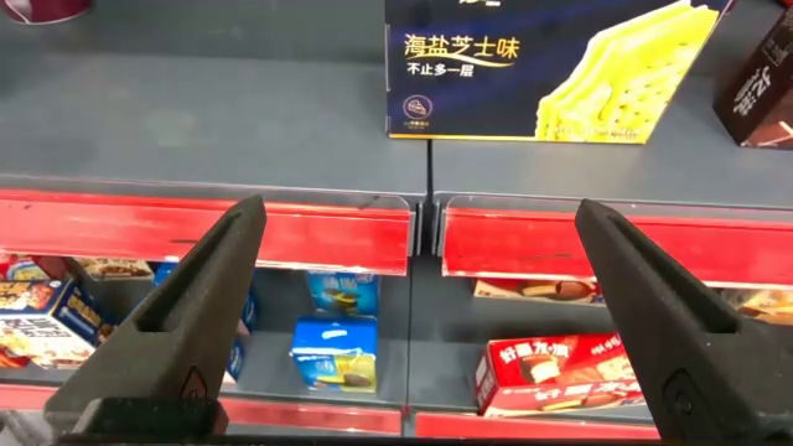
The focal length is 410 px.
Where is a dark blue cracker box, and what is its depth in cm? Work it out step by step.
Position in the image: (533, 68)
Edges: (385, 71), (687, 71)
Span in pixels = 687 − 385 = 302 px
Real span ≈ 16.4 cm
Depth = focal length × real span / span in pixels = 410 × 16.4 / 302 = 22.3 cm
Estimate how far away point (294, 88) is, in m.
0.29
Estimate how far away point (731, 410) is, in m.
0.07
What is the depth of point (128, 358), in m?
0.07
